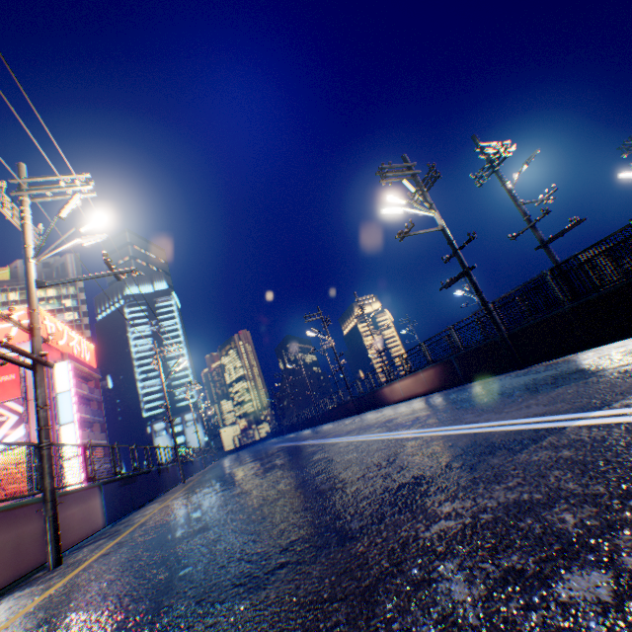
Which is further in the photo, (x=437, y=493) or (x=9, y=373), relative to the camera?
(x=9, y=373)

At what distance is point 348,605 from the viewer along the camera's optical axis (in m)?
1.51

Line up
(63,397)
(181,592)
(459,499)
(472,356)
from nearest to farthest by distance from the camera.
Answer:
(459,499)
(181,592)
(472,356)
(63,397)

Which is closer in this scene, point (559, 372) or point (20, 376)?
point (559, 372)

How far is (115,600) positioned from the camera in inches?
111

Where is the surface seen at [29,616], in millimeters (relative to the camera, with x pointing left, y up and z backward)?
(3009, -3154, -3314)

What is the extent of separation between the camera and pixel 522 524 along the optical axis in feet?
5.39

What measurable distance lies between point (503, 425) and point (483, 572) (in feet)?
9.89

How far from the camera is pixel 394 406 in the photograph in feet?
57.9

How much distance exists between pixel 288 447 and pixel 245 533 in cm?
1313

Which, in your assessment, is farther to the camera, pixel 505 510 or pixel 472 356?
pixel 472 356

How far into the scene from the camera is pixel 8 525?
19.0 feet

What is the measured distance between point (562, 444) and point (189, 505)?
26.5 feet

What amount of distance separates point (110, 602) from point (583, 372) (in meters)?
7.28

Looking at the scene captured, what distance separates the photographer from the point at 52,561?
5844mm

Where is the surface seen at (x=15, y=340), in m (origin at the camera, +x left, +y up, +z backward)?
(31.37, -2.52, -32.97)

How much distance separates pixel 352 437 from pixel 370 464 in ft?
16.0

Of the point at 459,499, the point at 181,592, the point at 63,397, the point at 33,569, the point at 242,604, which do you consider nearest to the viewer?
the point at 242,604

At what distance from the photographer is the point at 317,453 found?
8438 millimetres

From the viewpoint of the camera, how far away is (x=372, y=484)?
3463 millimetres

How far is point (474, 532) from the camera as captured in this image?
1.74 meters

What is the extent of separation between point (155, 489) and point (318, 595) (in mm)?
17552

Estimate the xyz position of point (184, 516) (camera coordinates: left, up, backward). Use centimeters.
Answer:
(256, -390, -614)
